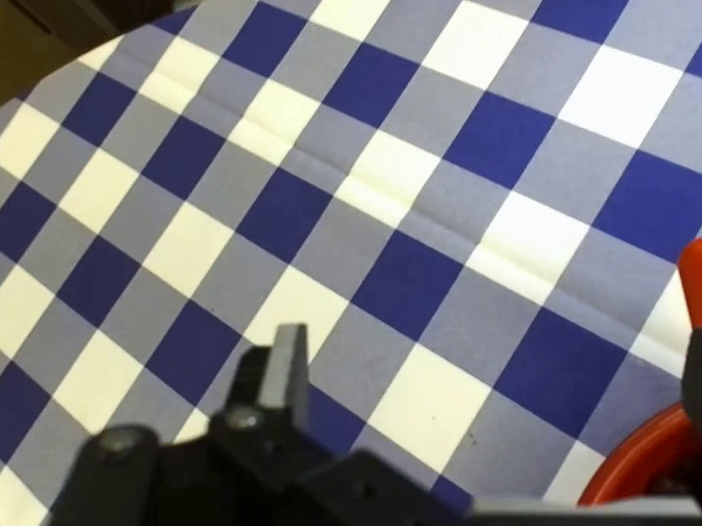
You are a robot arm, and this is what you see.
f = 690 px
[request] closer to camera: the point at <401, 197> or the point at <210, 7>?
[reply] point at <401, 197>
[request] What distance separates the point at <282, 34> from the camera? (Unit: cm)
[reply] 41.9
[request] Is the point at <372, 108> less than 70 cm out from the lens?
[reply] yes
[request] Report the depth value at the point at <443, 256>. (Unit: cm)
[reply] 33.5
[request] How far into the scene is the point at <615, 87>, counting from the camera? (Unit: cm)
[reply] 33.4
[request] Now find how far the point at <372, 108> is from the point at <401, 197>. (Unit: cm)
[reply] 5.9
[request] I'd like the distance from the camera to the point at <616, 105>. (Unit: cm)
[reply] 33.1
